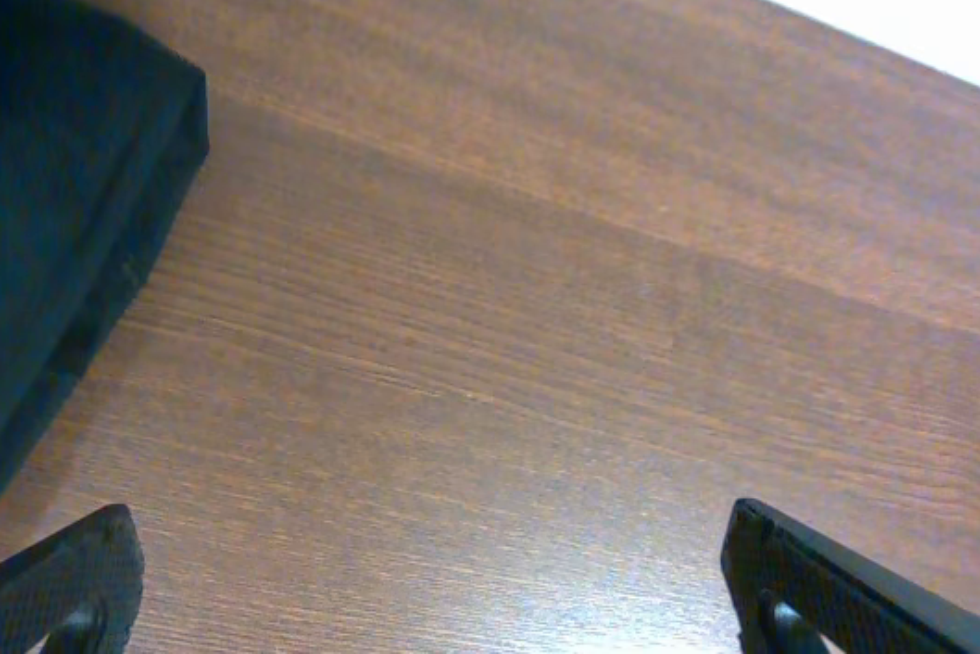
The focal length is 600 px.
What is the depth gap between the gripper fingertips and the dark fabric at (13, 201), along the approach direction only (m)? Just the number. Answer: 0.117
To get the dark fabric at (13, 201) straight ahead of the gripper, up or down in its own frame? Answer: up
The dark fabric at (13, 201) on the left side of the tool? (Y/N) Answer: Y
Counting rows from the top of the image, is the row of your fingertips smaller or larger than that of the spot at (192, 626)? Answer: smaller
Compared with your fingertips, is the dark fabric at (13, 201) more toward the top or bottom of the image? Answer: top
